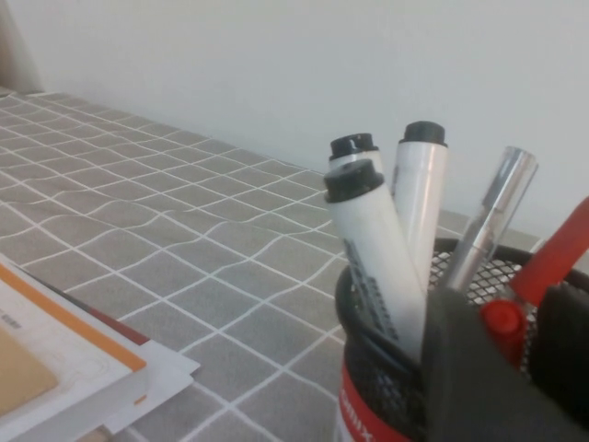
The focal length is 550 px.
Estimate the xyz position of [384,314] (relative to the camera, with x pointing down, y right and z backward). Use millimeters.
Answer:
(22, 25, -142)

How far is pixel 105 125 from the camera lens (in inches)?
27.95

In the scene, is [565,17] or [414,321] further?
[565,17]

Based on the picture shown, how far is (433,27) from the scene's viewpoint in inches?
18.46

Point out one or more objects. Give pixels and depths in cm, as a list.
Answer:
- red pen [551, 258]: 18.3 cm
- pen holder [378, 388]: 15.0 cm
- white markers [378, 249]: 13.6 cm

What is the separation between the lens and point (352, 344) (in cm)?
16.2

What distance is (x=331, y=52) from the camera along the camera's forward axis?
1.777 feet

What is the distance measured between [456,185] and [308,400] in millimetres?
306

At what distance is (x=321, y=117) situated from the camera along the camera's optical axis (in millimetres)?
576

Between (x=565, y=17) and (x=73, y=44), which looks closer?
(x=565, y=17)

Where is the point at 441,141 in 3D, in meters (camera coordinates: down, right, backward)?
(-0.028, 0.050, -0.180)

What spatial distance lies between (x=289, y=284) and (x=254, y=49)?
0.332m

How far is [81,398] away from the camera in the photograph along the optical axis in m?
0.225

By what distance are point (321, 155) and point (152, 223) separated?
0.730 ft

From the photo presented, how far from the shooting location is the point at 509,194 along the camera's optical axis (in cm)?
18.9

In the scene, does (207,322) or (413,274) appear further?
(207,322)

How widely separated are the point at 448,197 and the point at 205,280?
262mm

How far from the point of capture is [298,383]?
10.83 inches
